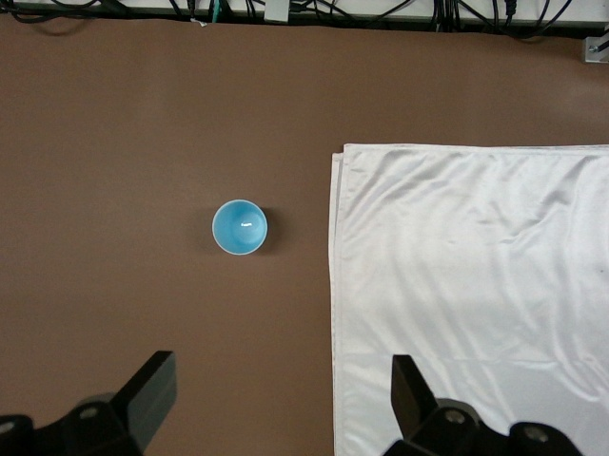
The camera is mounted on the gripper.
**Should the arm shift up or down, in the image from its camera, to be aimed at the blue cup seen at [240, 228]?**
up

**The blue cup seen at [240, 228], left of the hand or right of it?**
left

**Teleop check — nudging the hand 200 millimeters forward, would it still be short of the blue cup seen at [240, 228]?**
yep

